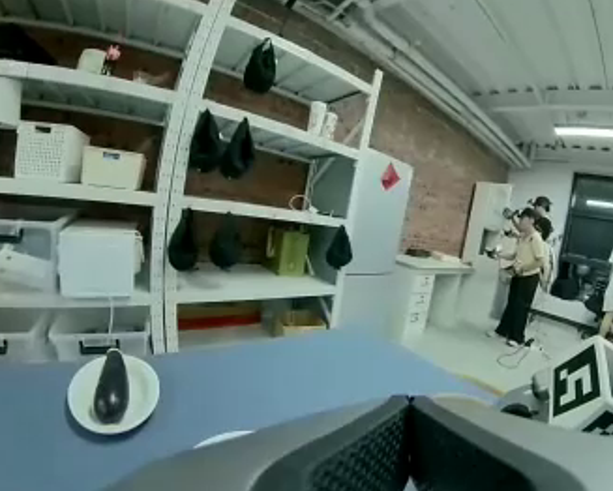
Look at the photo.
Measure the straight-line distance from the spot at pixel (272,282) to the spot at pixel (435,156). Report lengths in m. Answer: 2.4 meters.
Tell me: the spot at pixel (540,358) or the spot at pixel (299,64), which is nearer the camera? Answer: The spot at pixel (299,64).
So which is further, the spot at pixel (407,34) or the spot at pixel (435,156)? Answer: The spot at pixel (435,156).
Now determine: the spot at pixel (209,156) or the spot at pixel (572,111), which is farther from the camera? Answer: The spot at pixel (572,111).
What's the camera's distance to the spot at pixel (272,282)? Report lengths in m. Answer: 1.7 meters.
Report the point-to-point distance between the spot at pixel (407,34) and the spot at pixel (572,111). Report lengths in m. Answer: 2.2 meters.
